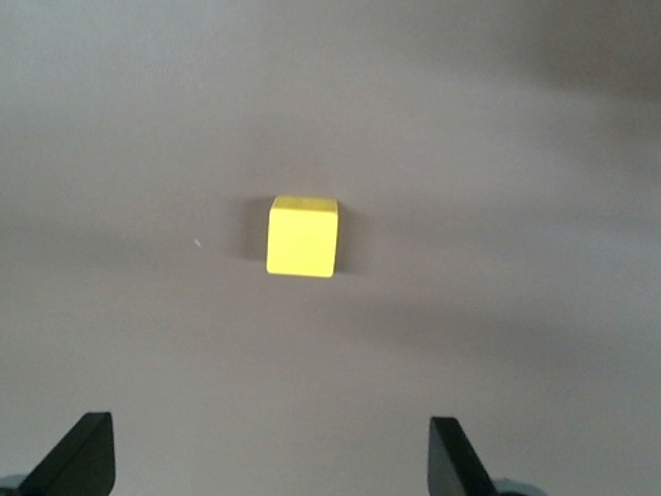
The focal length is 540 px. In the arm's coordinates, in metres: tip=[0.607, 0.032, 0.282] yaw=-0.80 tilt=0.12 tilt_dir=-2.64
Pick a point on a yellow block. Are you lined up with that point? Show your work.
Yellow block: at (303, 224)
Spot straight below the gripper: (303, 243)
Error right in the picture: about 0.000 m
Error up in the picture: about 0.015 m
Picture right, in the arm's axes = (cos(yaw), sin(yaw)) = (cos(-0.80), sin(-0.80)) = (0.697, -0.717)
Picture up, in the arm's axes = (-sin(yaw), cos(yaw)) = (0.717, 0.697)
Move = error right * picture right + error up * picture up = 0.000 * (0.697, -0.717) + 0.015 * (0.717, 0.697) = (0.011, 0.010) m
Goal = tip + move = (0.607, 0.032) + (0.011, 0.010) = (0.618, 0.042) m
Length of the move = sqrt(0.011^2 + 0.010^2) = 0.015 m
Lined up (within 0.02 m)? 0.015 < 0.02, so yes
